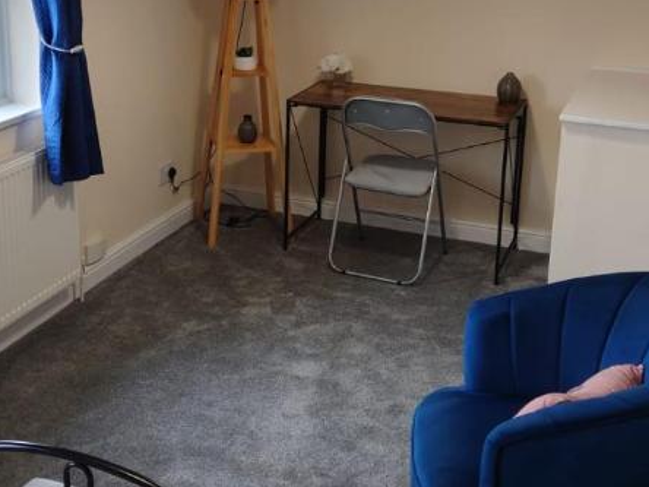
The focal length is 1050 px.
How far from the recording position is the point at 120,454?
329cm

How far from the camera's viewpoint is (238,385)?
3.73m

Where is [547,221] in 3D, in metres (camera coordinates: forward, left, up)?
(5.03, -1.04, 0.11)

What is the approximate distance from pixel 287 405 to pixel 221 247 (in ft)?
4.85

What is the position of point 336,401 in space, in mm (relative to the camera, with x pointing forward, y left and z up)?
(3658, -38, -533)

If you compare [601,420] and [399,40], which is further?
[399,40]

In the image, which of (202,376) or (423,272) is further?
(423,272)

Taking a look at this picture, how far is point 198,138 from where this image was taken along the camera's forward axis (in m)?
5.24

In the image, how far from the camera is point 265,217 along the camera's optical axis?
5.32 m

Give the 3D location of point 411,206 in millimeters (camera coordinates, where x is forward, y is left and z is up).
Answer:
(5223, -427, 186)

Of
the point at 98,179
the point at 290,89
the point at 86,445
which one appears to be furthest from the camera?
the point at 290,89

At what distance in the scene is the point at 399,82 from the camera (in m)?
5.04

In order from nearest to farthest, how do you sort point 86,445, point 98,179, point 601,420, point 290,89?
point 601,420 → point 86,445 → point 98,179 → point 290,89

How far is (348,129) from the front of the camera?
521cm

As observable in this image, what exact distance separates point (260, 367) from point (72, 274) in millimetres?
916

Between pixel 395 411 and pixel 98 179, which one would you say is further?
pixel 98 179

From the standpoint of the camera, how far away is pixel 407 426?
3.52 meters

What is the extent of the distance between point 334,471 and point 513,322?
2.50 ft

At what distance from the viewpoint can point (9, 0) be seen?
12.5 feet

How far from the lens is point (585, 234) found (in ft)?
13.3

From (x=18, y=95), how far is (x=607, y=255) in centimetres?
233

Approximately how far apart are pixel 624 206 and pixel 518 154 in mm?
930

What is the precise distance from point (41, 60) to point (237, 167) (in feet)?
5.95
